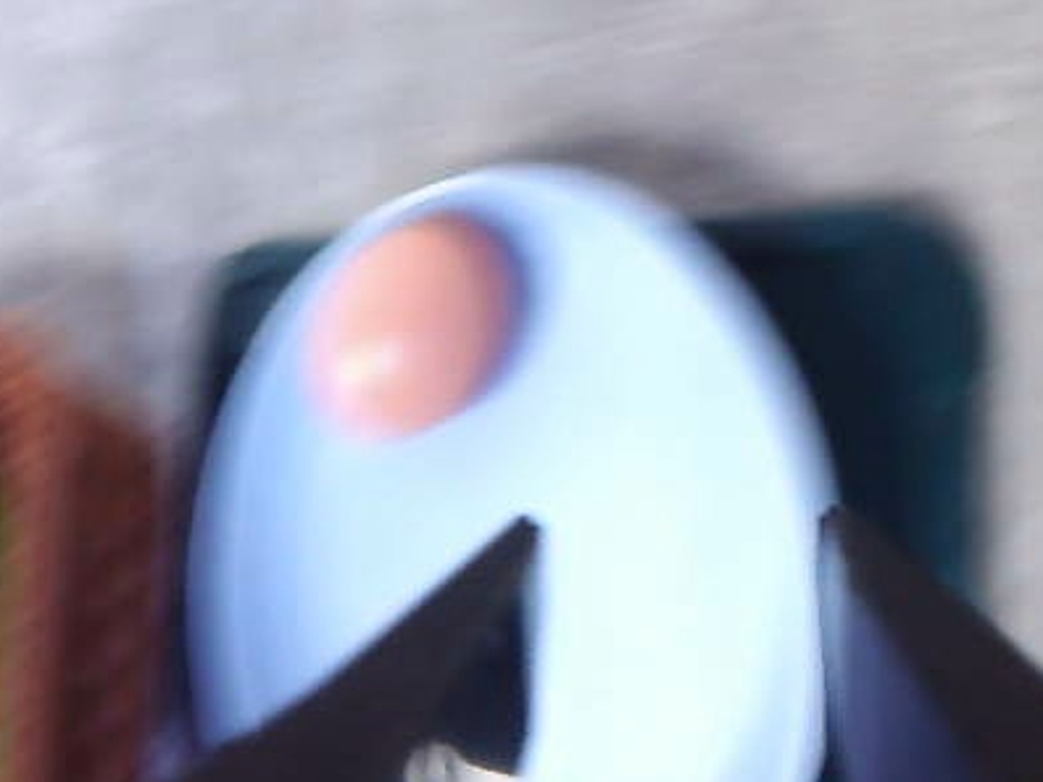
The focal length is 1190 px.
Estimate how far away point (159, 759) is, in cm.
38.2
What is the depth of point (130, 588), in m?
0.377
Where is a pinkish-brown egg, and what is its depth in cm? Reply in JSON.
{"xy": [412, 322], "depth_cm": 29.6}
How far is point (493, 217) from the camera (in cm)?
30.1
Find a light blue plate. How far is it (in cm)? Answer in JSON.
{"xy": [641, 425], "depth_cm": 29.5}
